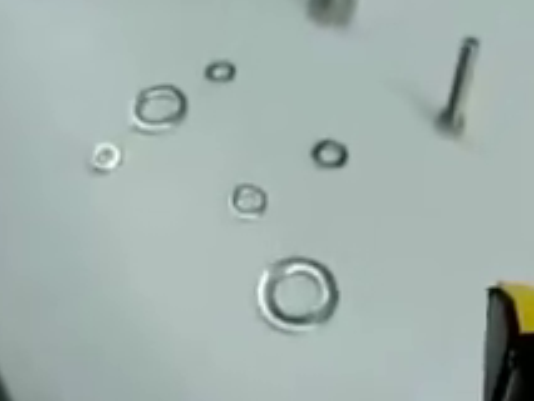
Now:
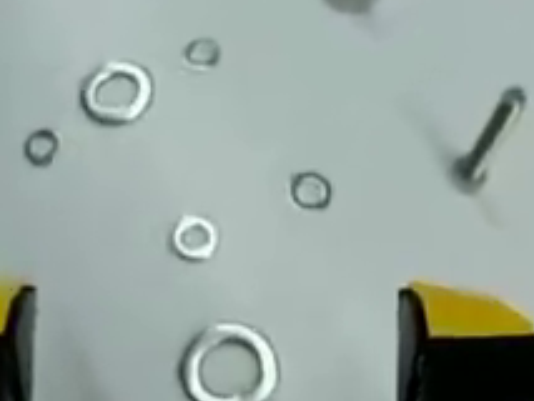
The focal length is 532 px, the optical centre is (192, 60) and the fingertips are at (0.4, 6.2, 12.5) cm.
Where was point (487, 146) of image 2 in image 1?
[459, 92]
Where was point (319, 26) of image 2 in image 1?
[310, 38]
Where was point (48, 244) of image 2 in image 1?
[124, 231]
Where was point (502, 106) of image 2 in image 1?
[462, 54]
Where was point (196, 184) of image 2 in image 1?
[238, 164]
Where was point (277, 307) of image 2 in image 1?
[323, 242]
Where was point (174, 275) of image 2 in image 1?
[237, 232]
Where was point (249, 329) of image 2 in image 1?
[306, 261]
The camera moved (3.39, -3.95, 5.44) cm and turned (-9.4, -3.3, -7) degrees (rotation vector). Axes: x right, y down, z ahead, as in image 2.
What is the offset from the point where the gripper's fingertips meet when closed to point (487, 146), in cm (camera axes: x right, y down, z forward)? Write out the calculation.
Match in image 1: (459, 92)
Lens distortion: noticeable, but triangulation still works here
Corrected for the turn = (459, 92) rotated by (9.4, 3.3, 7) degrees = (497, 40)
Shift in y = 40 − 146 = -106 px
Pixels from centre = 40 − 60 = -20 px
Depth = (focal length × move down − pixels from centre × move ahead) / shift = (532 × (-3.95) − (-20) × 5.44) / (-106) = (-2101.4 − (-108.8)) / (-106) = -1992.6 / (-106) = 18.8 cm
Right of the camera ≈ 11.8 cm
Down from the camera ≈ 3.4 cm
Offset = (right, down, depth) − fingertips = (11.8, 3.4, 18.8) − (0.4, 6.2, 12.5) = (11.4, -2.8, 6.3) cm
Would closing now pinch that exact spot? no
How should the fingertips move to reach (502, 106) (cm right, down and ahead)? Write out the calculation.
Match in image 1: (462, 54)
Lens distortion: noticeable, but triangulation still works here
Corrected for the turn = (462, 54) rotated by (9.4, 3.3, 7) degrees = (509, 1)
Shift in y = 1 − 106 = -105 px
Pixels from centre = 1 − 60 = -59 px
Depth = (focal length × move down − pixels from centre × move ahead) / shift = (532 × (-3.95) − (-59) × 5.44) / (-105) = (-2101.4 − (-320.96)) / (-105) = -1780.44 / (-105) = 17.0 cm
Right of the camera ≈ 11.3 cm
Down from the camera ≈ 1.7 cm
Offset = (right, down, depth) − fingertips = (11.3, 1.7, 17.0) − (0.4, 6.2, 12.5) = (10.9, -4.5, 4.5) cm
Would closing now pinch that exact spot? no
